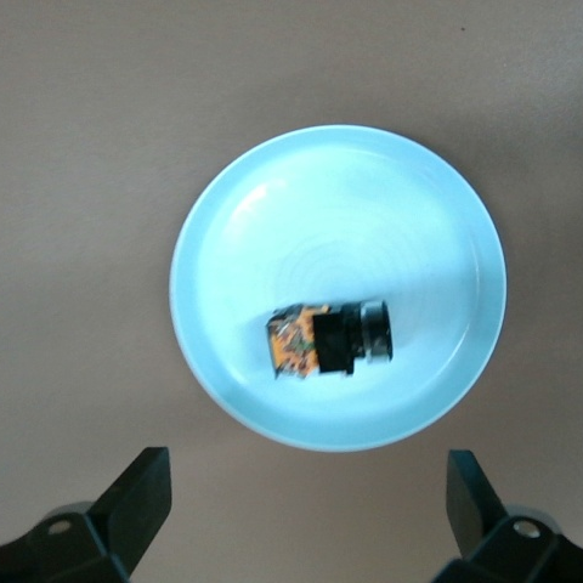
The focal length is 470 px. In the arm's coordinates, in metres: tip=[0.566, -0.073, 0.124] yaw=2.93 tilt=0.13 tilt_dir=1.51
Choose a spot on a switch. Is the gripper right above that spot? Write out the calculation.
Switch: pixel (329, 340)
Going straight down, the gripper lands at: (315, 373)
Error right in the image ≈ 0.008 m
Error up in the image ≈ 0.019 m
Image right, in the arm's axes = (cos(yaw), sin(yaw)) = (cos(2.93), sin(2.93)) = (-0.978, 0.210)
Image up, in the arm's axes = (-sin(yaw), cos(yaw)) = (-0.210, -0.978)
Move = error right × image right + error up × image up = 0.008 × (-0.978, 0.210) + 0.019 × (-0.210, -0.978) = (-0.012, -0.017) m
New position = tip + move = (0.566, -0.073) + (-0.012, -0.017) = (0.554, -0.090) m
Length of the move = √((-0.012)² + (-0.017)²) = 0.021 m
Lined up (within 0.02 m)? 0.021 ≥ 0.02, so no
